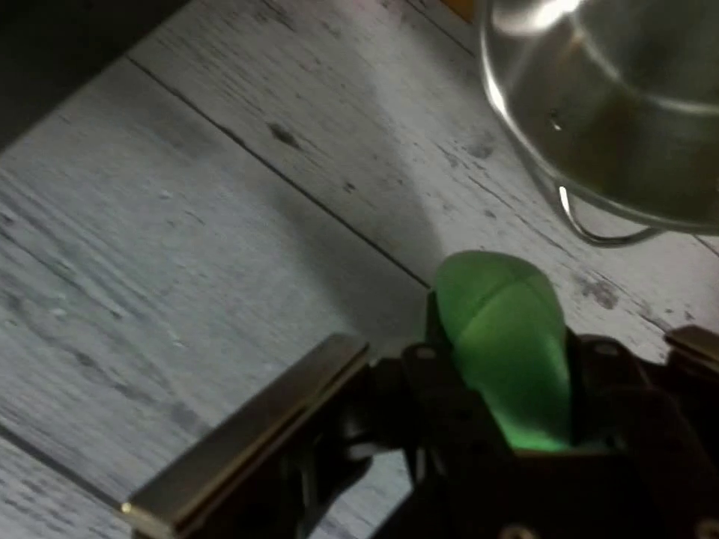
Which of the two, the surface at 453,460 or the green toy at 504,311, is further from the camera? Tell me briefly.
My answer is the green toy at 504,311.
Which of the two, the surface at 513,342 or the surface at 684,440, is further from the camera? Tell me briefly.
My answer is the surface at 513,342.
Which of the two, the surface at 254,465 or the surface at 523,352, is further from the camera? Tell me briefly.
My answer is the surface at 523,352.
